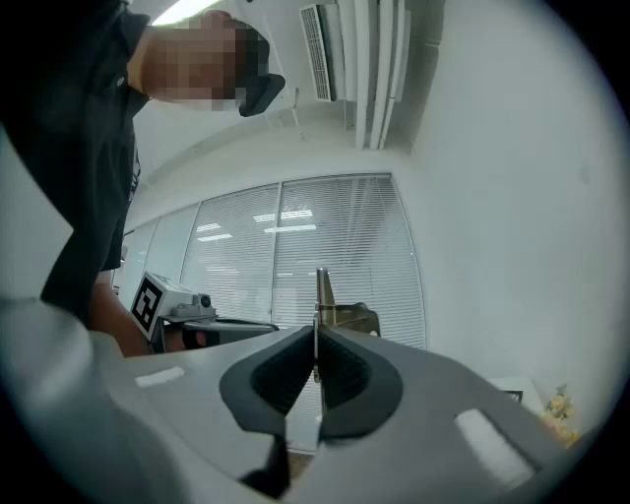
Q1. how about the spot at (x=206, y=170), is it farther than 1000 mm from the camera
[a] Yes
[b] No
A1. a

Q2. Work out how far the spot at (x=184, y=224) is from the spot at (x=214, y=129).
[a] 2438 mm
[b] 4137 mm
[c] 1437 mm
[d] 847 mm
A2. c

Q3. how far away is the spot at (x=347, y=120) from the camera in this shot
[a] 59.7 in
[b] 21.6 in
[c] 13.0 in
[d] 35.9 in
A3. a

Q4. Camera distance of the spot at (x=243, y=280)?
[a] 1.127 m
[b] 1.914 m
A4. a

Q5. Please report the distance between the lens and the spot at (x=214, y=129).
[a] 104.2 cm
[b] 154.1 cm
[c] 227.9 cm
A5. b

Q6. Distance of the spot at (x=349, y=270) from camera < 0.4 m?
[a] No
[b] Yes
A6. a

